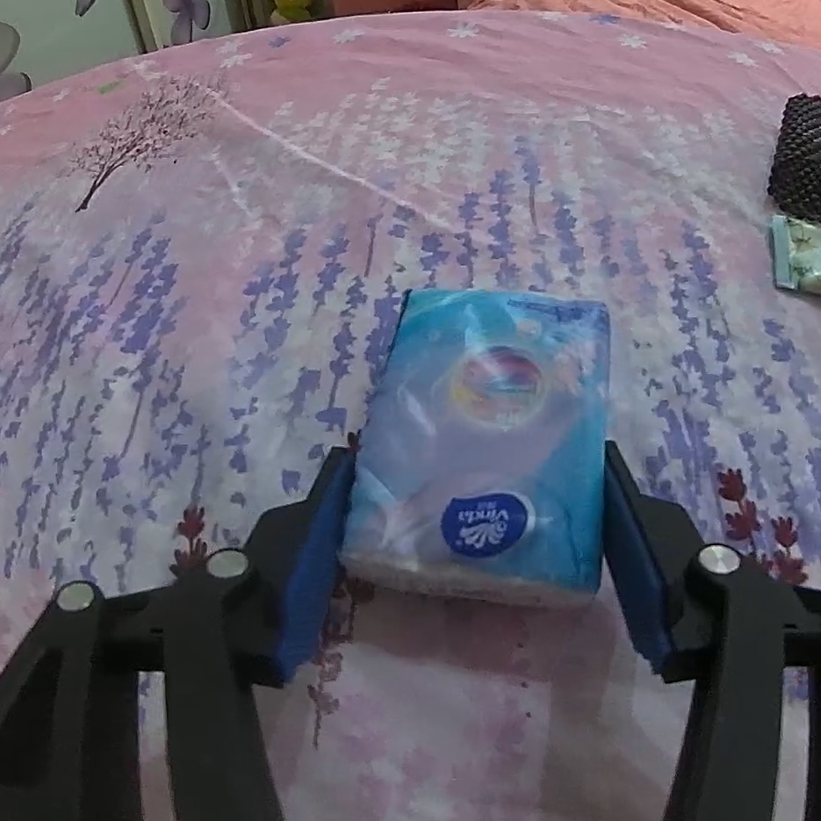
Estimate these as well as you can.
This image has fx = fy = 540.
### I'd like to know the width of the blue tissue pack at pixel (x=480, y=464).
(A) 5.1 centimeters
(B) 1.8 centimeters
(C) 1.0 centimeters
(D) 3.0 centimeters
A

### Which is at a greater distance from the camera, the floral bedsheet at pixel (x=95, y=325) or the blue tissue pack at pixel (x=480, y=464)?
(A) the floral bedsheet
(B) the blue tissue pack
A

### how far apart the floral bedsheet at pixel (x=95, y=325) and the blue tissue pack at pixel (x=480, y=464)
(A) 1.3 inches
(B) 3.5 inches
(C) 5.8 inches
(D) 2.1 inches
C

